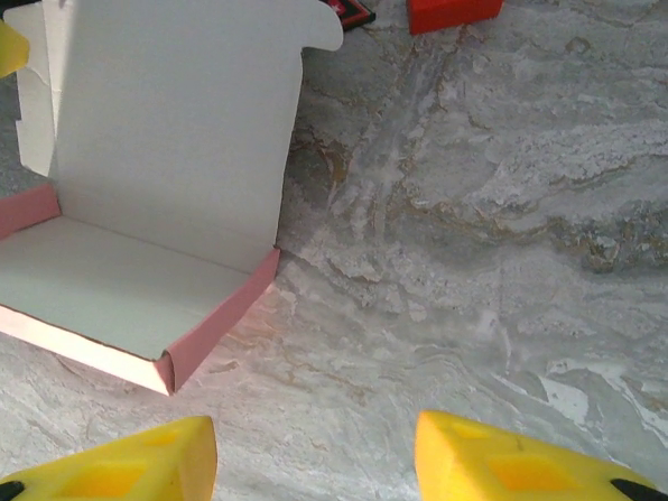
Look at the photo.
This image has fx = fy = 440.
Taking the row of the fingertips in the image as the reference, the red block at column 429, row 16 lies above it.
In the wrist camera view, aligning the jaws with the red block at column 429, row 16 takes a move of 0.080 m right and 0.102 m up.
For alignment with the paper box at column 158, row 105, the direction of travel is left.
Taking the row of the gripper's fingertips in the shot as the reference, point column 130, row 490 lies below it.
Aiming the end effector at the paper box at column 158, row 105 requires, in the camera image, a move up.
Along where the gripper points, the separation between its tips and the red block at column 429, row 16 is 0.268 m.
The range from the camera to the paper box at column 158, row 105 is 0.304 m.
